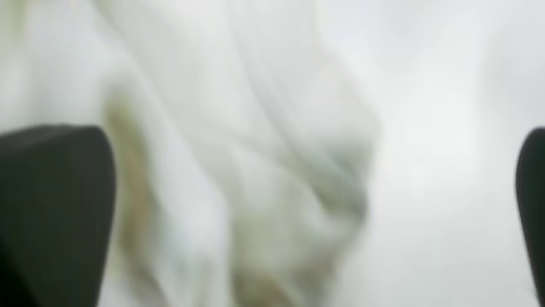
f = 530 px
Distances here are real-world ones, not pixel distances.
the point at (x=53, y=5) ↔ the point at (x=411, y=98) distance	5.0in
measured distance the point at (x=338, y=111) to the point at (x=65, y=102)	3.7in
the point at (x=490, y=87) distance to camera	7.5in
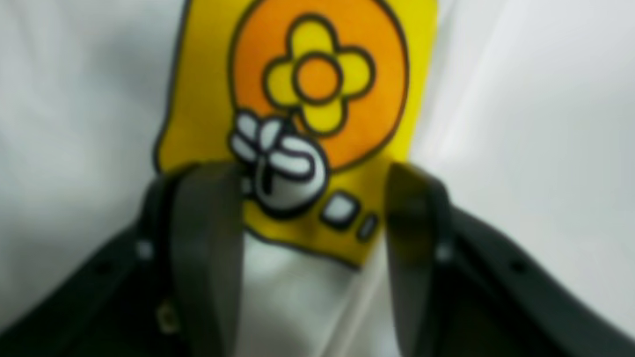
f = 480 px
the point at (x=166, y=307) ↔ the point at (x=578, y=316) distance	2.7in
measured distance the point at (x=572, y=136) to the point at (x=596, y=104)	0.5in
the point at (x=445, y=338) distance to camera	3.5in
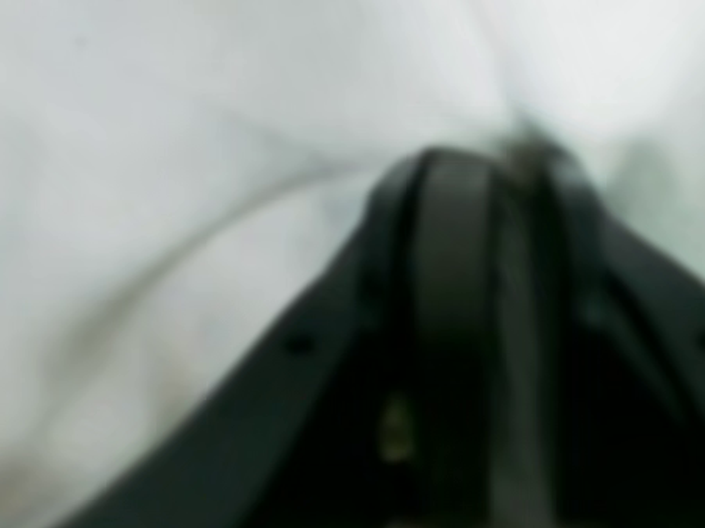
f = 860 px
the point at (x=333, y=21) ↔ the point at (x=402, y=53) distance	0.4in
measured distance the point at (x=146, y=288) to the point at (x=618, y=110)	2.8in
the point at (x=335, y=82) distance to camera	4.7in
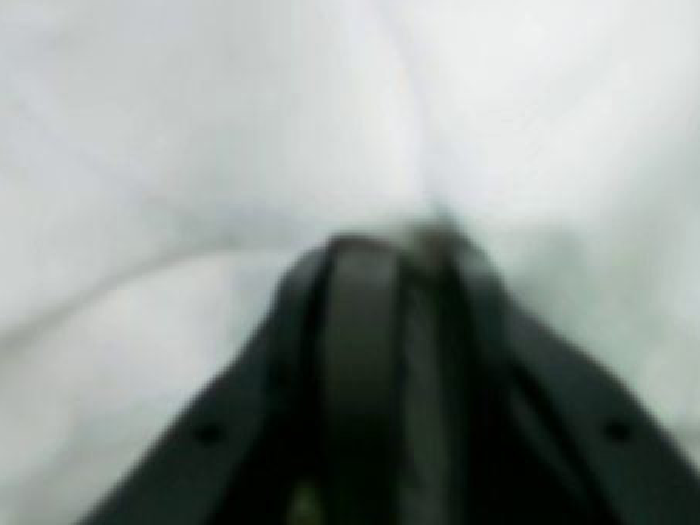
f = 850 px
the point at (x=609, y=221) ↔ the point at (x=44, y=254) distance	3.1in
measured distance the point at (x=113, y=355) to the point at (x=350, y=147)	1.8in
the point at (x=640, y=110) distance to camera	4.3in
